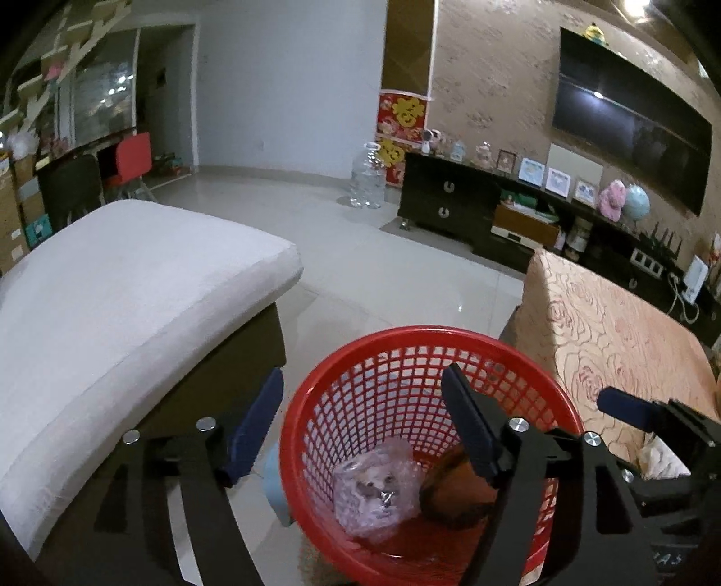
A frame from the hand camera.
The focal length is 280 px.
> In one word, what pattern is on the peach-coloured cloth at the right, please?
Floral
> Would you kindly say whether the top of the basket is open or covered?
The top of the basket is open.
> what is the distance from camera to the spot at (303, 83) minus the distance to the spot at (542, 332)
Approx. 130.8cm
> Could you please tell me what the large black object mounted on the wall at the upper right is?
It is a flat-screen television.
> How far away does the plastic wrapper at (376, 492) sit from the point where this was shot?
Approx. 19.5cm
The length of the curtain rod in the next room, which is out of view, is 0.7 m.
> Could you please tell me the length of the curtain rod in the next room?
0.7 m
